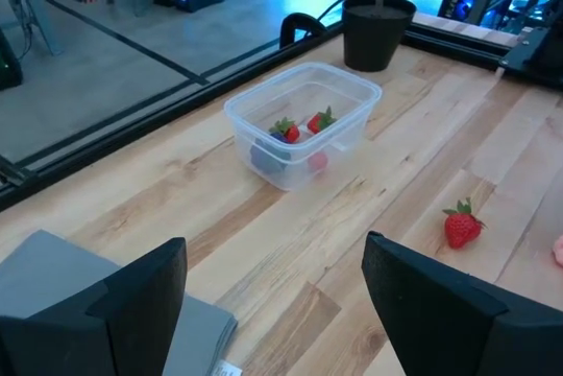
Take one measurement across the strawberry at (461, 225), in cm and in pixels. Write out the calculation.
Actual size ≈ 3.7 cm
Opposite edges: (452, 209), (469, 240)
Size in pixels = √((469 − 452)² + (240 − 209)²) = 35 px
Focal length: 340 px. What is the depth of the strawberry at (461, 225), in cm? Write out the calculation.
Depth = focal length × actual size / size in pixels = 340 × 3.7 / 35 = 35.9 cm
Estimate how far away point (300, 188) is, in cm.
41.4
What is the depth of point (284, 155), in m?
0.351
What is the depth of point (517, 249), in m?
0.343
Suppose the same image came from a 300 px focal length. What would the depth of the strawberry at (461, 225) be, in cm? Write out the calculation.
Depth = focal length × actual size / size in pixels = 300 × 3.7 / 35 = 31.7 cm
